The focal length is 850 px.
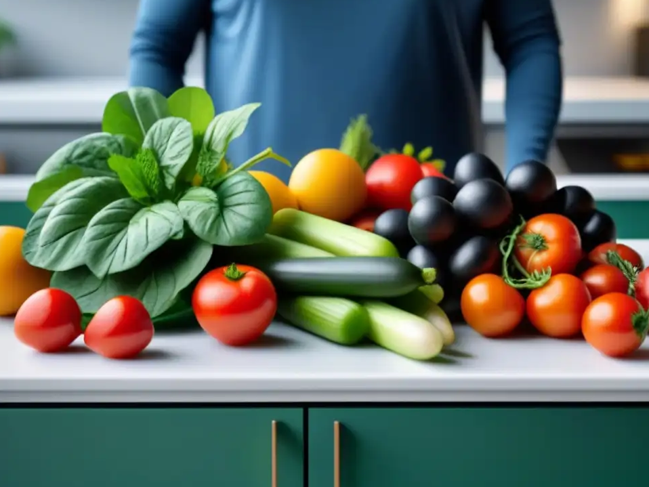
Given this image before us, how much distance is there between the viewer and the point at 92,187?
2.94ft

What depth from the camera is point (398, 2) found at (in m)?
1.62

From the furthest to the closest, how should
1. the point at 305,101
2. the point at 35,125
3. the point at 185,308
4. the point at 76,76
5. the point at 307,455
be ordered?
1. the point at 76,76
2. the point at 35,125
3. the point at 305,101
4. the point at 185,308
5. the point at 307,455

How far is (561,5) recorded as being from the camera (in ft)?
9.95

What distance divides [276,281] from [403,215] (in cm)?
16

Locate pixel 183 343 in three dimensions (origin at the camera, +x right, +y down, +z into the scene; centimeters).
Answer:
(-14, 10, 84)

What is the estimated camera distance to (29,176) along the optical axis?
2751 millimetres

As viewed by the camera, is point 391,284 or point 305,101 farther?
point 305,101

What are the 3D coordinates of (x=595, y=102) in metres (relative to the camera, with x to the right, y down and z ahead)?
(0.80, -0.42, 2.50)

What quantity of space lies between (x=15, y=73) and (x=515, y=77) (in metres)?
2.12

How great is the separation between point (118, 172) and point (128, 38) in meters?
2.35

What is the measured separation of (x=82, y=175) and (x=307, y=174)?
0.26 metres

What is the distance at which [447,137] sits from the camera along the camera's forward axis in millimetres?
1698

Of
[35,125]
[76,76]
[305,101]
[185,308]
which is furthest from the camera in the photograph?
[76,76]

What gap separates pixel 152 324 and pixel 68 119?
1.91 m

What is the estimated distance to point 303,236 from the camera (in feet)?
3.15

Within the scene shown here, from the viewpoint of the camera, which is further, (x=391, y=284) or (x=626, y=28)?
(x=626, y=28)

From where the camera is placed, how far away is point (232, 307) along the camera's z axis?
2.61 ft

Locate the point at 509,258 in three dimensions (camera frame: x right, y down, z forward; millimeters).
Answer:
(194, 16, 889)

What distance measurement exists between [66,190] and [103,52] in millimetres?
2351

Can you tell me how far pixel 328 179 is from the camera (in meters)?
1.00

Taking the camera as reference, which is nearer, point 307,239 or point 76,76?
point 307,239

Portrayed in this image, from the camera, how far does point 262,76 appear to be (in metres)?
1.66
